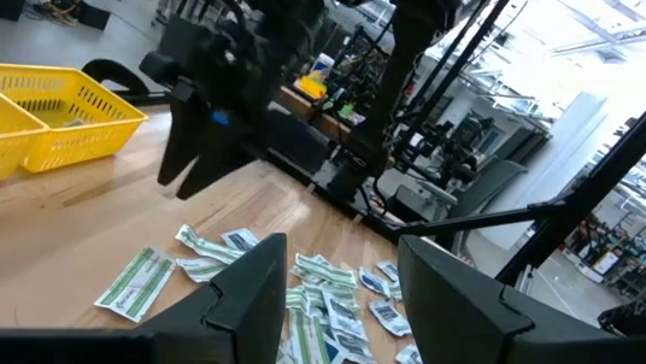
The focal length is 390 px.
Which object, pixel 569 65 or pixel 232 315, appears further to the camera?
pixel 569 65

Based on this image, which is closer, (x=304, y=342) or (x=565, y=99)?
(x=304, y=342)

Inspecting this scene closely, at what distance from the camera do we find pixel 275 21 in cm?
31.5

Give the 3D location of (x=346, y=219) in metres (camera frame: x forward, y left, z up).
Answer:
(0.725, -0.043, -0.071)

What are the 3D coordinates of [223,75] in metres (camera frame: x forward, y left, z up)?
(0.290, 0.074, 0.080)

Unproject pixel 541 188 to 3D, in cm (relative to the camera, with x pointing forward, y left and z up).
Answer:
(368.6, -202.5, -6.4)

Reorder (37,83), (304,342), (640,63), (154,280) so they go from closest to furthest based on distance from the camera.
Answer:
(154,280) < (304,342) < (37,83) < (640,63)

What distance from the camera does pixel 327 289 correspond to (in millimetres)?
464

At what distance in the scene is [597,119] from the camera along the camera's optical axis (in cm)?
351.5

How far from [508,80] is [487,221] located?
13.272 feet

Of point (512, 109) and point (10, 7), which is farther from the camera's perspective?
point (512, 109)

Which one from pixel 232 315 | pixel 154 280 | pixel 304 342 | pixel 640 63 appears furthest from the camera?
pixel 640 63

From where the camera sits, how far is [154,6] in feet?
15.01

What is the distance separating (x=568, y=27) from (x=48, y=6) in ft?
15.89

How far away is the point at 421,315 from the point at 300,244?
45.9 centimetres

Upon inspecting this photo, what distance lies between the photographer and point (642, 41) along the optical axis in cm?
367.6

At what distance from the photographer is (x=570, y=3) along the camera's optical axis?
3.89 metres

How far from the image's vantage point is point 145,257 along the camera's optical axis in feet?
1.12

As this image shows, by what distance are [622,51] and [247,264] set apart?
4850 millimetres

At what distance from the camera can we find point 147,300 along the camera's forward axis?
0.991 feet

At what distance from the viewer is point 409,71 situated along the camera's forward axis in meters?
0.61

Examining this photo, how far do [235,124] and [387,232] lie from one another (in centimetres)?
51.0

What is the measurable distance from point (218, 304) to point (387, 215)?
0.77 metres
